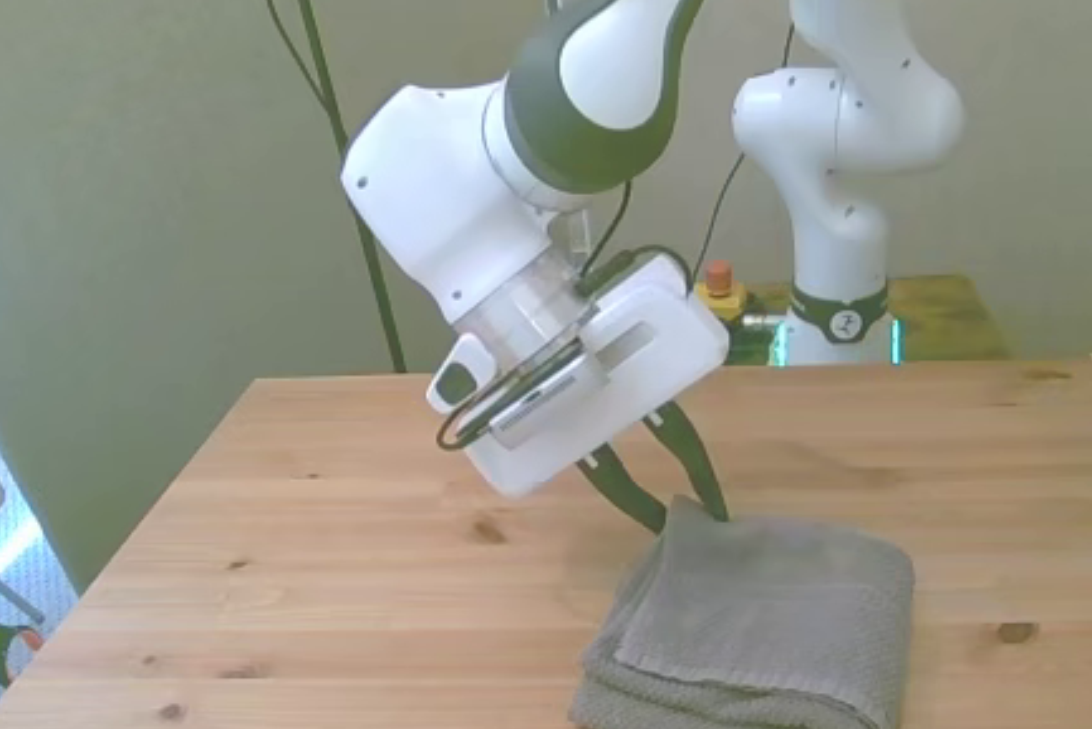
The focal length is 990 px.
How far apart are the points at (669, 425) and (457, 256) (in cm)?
17.6
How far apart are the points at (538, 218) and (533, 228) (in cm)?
1.3
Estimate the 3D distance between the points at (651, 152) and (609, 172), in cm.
2.9
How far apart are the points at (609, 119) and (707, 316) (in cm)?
14.7
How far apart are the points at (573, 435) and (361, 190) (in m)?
0.20
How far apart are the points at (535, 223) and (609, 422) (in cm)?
13.9
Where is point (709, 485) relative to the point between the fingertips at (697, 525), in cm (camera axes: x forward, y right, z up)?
-2.7, 0.9, 3.0
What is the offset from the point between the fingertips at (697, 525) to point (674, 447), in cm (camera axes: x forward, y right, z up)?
-3.8, -1.6, 5.7
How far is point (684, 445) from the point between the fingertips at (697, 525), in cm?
7.1
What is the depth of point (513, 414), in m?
0.68
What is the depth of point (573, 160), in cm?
56.2
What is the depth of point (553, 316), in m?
0.63
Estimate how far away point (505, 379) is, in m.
0.66
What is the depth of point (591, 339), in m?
0.64
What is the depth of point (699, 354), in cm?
63.7
